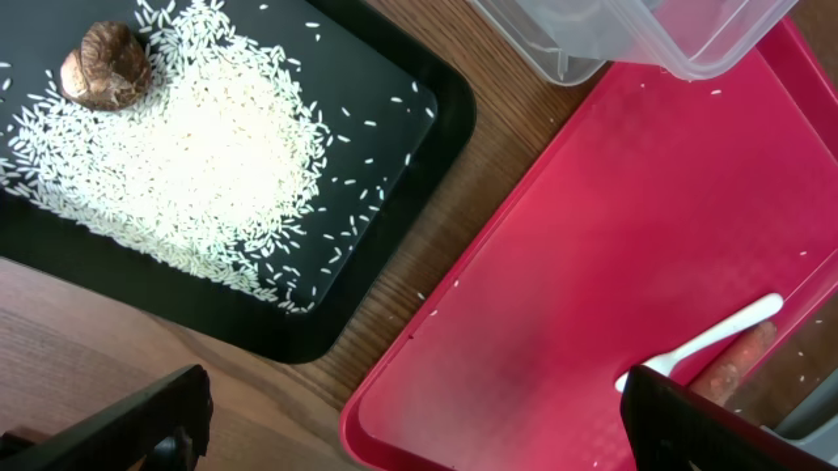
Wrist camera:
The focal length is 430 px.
Operator: tool tip to the black tray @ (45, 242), distance please
Use m.
Robot: 0.232 metres
Operator: Tool tip moves 0.11 metres along its heading. Still short of the white plastic spoon afterwards?
Robot: Yes
Operator: hmm, the white plastic spoon... left of my hand or right?
Robot: Right
